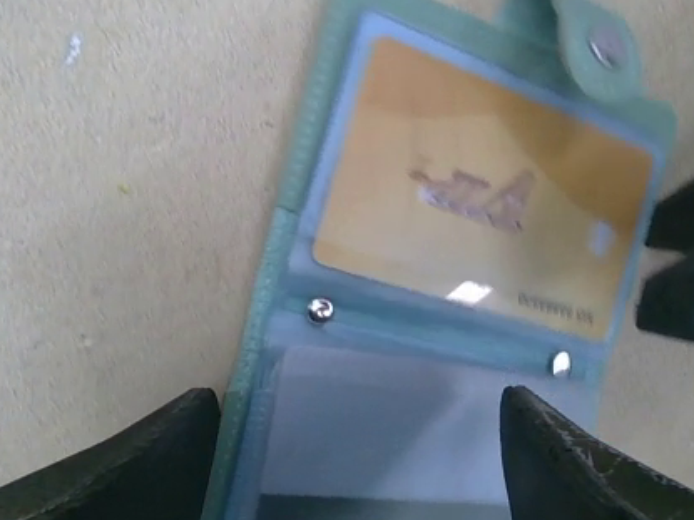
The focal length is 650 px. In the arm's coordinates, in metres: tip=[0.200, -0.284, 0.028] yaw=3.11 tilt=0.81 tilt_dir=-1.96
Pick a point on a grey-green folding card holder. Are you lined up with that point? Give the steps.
Grey-green folding card holder: at (472, 179)
Spot straight below the gripper: (340, 389)
Offset right in the picture ≈ 0.034 m
Offset up in the picture ≈ 0.052 m
Picture right, in the arm's axes = (cos(yaw), sin(yaw)) = (cos(3.11), sin(3.11)) = (-1.000, 0.032)
Picture up, in the arm's axes = (-sin(yaw), cos(yaw)) = (-0.032, -1.000)
Move = offset right * picture right + offset up * picture up = 0.034 * (-1.000, 0.032) + 0.052 * (-0.032, -1.000) = (-0.036, -0.051) m
Target = tip + move = (0.200, -0.284) + (-0.036, -0.051) = (0.164, -0.335) m
Distance to move = sqrt((-0.036)^2 + (-0.051)^2) = 0.062 m
Lined up (within 0.02 m)? 0.062 >= 0.02, so no
